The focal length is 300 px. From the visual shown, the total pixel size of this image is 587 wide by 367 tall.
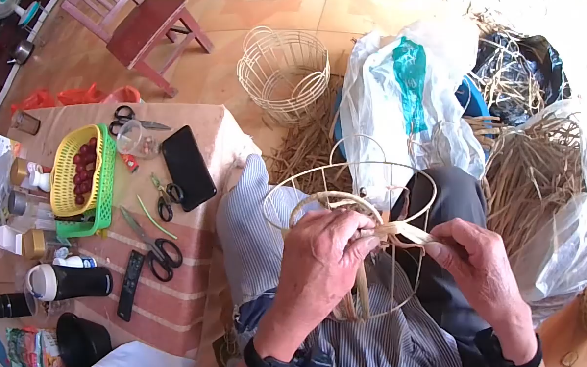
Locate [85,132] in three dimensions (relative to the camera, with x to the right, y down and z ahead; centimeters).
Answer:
(-48.7, -12.4, 57.1)

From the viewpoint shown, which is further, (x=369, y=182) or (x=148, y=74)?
(x=148, y=74)

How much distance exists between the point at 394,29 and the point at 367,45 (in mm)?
335

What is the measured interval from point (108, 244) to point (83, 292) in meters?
0.143

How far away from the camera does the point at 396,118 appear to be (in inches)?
28.95

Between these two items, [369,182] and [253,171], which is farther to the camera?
[369,182]

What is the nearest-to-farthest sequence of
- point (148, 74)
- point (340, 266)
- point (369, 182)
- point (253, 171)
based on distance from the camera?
point (340, 266)
point (253, 171)
point (369, 182)
point (148, 74)

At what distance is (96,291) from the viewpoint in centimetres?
52.9

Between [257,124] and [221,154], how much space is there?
49.5 cm

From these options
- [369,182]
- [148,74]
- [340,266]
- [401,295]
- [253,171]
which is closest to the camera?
[340,266]

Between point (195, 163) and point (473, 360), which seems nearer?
point (473, 360)

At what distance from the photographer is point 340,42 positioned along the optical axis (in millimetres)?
1032

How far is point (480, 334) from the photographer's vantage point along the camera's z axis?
31.7 centimetres

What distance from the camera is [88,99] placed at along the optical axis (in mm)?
974

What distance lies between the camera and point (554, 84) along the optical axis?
0.774 meters

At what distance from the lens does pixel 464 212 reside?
1.288 feet

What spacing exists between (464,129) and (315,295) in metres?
0.699

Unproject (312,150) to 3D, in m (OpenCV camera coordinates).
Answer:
(0.059, -0.103, 0.928)

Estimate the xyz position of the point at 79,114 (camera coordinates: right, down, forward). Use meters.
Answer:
(-0.600, -0.200, 0.668)

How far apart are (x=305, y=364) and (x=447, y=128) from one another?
723mm

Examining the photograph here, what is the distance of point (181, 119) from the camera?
590mm

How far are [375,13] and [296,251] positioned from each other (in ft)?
3.656

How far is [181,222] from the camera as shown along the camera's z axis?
1.737 feet
